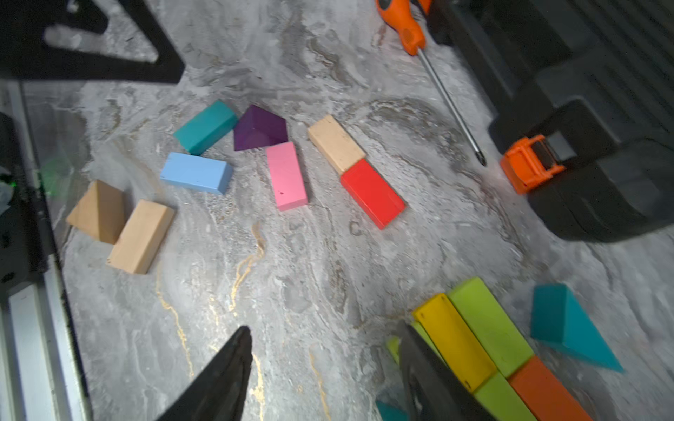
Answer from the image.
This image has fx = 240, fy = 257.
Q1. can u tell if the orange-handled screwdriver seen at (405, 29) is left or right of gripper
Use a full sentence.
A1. The orange-handled screwdriver seen at (405, 29) is positioned to the gripper's right.

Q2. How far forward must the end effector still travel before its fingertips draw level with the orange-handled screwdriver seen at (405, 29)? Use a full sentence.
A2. The approach-axis offset between the TCP and the orange-handled screwdriver seen at (405, 29) is 270 mm.

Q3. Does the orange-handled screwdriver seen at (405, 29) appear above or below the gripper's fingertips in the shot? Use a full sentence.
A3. The orange-handled screwdriver seen at (405, 29) appears above the gripper's fingertips in the shot.

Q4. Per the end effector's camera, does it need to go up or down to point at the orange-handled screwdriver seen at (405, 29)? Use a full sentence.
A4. In the gripper's camera frame, the direction toward the orange-handled screwdriver seen at (405, 29) is up.

